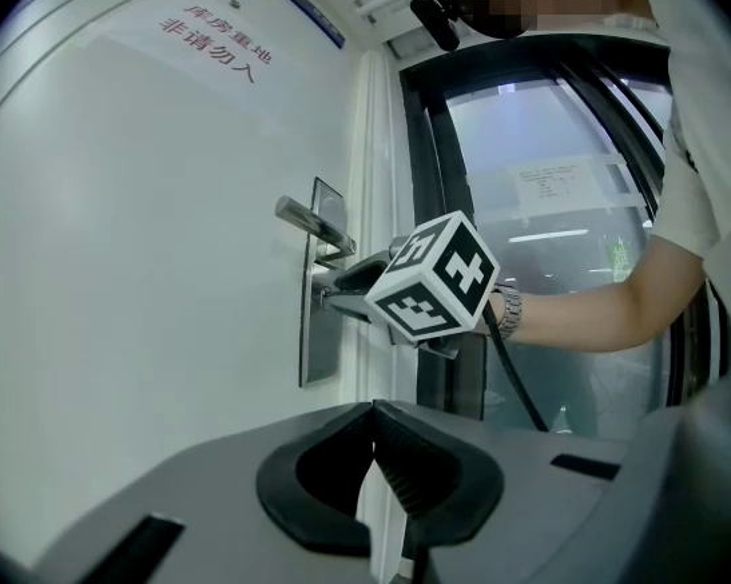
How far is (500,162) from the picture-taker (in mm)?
626

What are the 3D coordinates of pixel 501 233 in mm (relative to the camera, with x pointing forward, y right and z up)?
(603, 464, 207)

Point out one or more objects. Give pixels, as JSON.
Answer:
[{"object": "cable", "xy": [517, 381]}]

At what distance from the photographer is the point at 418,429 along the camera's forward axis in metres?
0.071

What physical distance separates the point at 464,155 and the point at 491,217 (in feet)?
1.052

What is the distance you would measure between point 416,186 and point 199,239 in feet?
2.297

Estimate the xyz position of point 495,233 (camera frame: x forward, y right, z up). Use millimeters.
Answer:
(616, 445, 208)

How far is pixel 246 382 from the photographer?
0.635 ft

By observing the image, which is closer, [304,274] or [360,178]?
[304,274]

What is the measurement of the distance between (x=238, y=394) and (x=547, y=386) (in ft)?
2.496

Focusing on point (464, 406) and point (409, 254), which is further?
point (464, 406)

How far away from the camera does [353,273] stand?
272 mm

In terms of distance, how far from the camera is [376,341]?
35.4cm

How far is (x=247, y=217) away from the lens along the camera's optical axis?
0.711 ft

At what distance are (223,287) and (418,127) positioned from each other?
982 mm

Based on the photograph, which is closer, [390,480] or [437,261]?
[390,480]

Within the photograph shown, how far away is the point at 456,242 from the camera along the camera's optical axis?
13.0cm

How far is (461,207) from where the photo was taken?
0.689 meters
